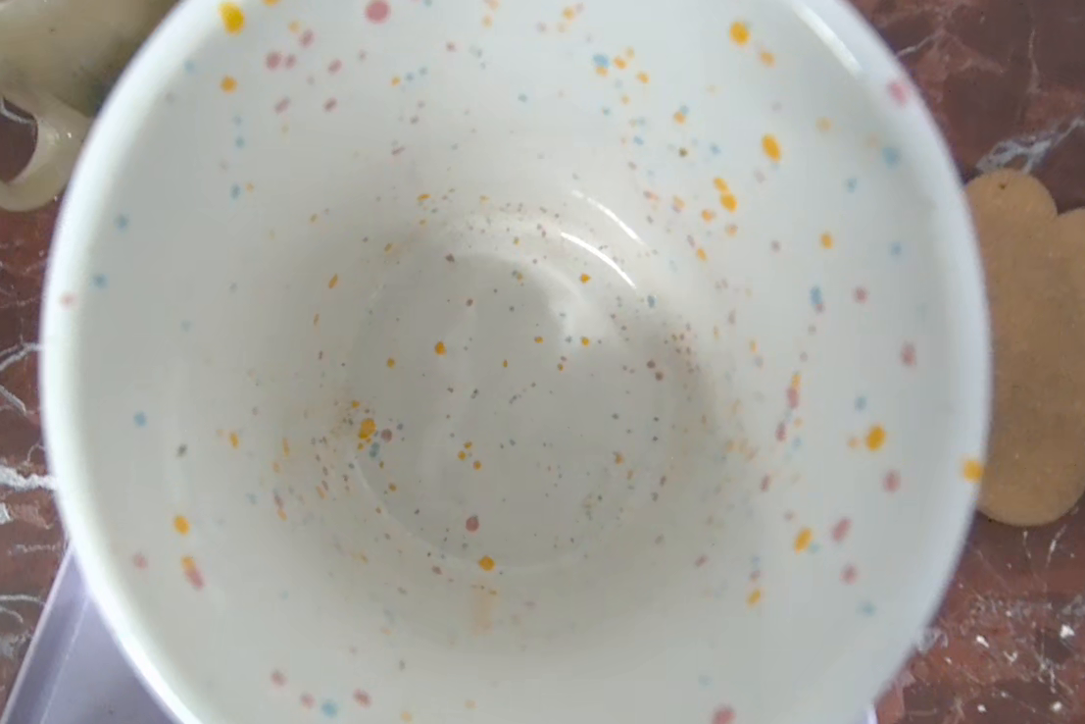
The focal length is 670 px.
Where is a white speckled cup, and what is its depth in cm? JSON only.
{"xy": [467, 75], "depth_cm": 8.6}
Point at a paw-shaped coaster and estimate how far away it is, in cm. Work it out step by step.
Pixel: (1081, 348)
Endpoints: (1068, 212), (1080, 496)
Apparent size = √((1080 - 1068)² + (496 - 212)²) = 284 px
Physical size ≈ 10.2 cm
Distance from the camera = focal length · physical size / apparent size = 670 · 10.2 / 284 = 24.1 cm
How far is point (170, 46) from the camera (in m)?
0.067
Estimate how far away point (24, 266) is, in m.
0.305
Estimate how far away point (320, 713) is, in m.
0.067
